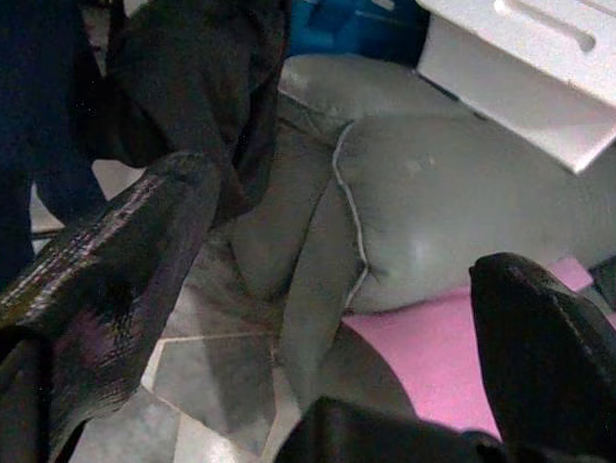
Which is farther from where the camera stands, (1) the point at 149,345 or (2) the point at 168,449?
(2) the point at 168,449

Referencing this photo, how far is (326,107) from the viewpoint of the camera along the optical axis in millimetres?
547

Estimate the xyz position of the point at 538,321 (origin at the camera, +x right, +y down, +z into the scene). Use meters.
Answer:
(0.038, 0.015, 0.074)

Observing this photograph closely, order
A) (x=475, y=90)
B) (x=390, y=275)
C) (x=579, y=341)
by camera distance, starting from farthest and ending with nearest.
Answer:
(x=475, y=90) → (x=390, y=275) → (x=579, y=341)

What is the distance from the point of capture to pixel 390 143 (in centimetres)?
49.4

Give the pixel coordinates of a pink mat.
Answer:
(443, 357)

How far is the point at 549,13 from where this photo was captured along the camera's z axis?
0.507m

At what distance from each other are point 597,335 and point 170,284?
0.217 feet

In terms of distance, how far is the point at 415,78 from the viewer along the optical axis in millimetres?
605

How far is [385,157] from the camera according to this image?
1.579ft

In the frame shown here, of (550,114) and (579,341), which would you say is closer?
(579,341)

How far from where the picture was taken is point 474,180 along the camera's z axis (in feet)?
1.620

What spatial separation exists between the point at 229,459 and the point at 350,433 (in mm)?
723

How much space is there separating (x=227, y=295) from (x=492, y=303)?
2.446 ft

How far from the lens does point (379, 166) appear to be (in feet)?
1.559

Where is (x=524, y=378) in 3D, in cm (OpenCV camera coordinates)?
(3.7, 2.5, 7.7)

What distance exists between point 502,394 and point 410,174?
405 millimetres

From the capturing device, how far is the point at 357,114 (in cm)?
53.5
